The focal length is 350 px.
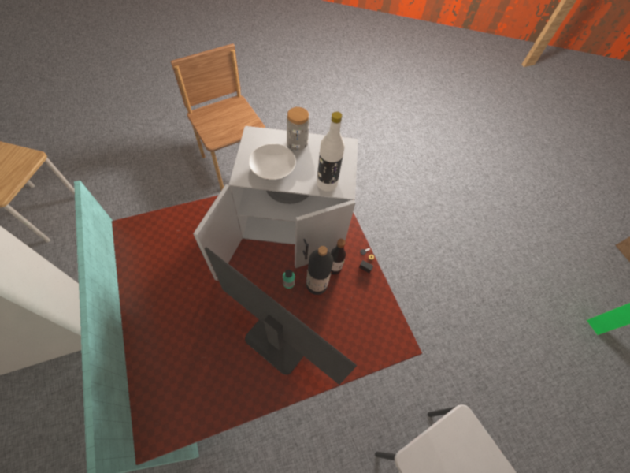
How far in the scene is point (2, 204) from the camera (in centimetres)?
205.2

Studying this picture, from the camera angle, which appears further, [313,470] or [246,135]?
[313,470]

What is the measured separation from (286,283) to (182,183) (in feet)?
5.759

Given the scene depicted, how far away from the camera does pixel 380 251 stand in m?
2.569

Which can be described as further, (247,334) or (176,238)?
(176,238)

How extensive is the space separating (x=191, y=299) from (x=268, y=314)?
1.486 feet

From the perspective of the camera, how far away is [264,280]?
145.4cm

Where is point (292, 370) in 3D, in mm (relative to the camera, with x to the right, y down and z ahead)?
(-81, 484, 1278)

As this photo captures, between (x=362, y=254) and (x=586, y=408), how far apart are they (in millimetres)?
1813

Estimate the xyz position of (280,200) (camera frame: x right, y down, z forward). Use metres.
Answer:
(-0.137, -0.143, 1.407)

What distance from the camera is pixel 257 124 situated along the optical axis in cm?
249.4

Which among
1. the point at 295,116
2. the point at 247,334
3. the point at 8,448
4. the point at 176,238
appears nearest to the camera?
the point at 295,116

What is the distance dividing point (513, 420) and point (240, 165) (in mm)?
2112

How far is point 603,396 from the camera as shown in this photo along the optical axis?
216.4 cm

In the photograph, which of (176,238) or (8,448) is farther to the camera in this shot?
(8,448)

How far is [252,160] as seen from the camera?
124.6 centimetres

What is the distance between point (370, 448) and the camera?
6.399 ft

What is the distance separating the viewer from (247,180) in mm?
1232

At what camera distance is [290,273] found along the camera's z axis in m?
1.364

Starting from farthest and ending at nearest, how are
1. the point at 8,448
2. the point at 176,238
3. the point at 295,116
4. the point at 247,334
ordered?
the point at 8,448 > the point at 176,238 > the point at 247,334 > the point at 295,116

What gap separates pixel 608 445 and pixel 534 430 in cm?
42.4

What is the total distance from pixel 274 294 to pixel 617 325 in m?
2.219

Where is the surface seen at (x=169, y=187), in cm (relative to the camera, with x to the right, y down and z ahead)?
(-112.8, -38.2, 273.8)
